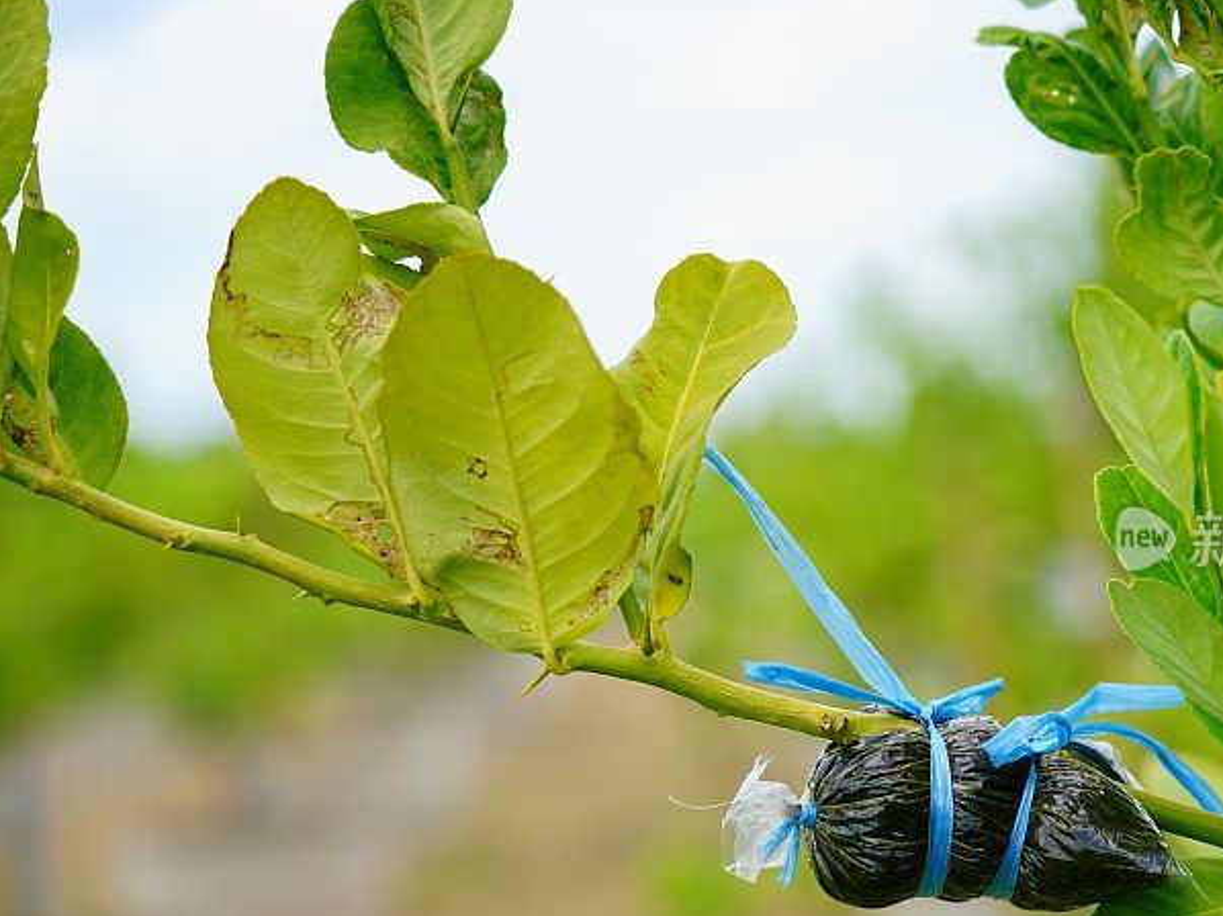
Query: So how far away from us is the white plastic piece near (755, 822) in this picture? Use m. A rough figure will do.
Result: Approx. 0.61 meters
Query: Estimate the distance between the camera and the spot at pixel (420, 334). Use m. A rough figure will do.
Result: Approx. 0.53 meters
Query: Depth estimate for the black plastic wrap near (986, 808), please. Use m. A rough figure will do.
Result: Approx. 0.61 meters
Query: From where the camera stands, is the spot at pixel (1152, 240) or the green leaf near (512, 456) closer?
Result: The green leaf near (512, 456)
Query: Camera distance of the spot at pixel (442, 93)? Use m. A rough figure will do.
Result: Approx. 0.62 meters
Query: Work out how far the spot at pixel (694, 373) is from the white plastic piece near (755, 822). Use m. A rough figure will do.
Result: Approx. 0.11 meters
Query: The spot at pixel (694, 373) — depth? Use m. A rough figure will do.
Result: Approx. 0.58 meters
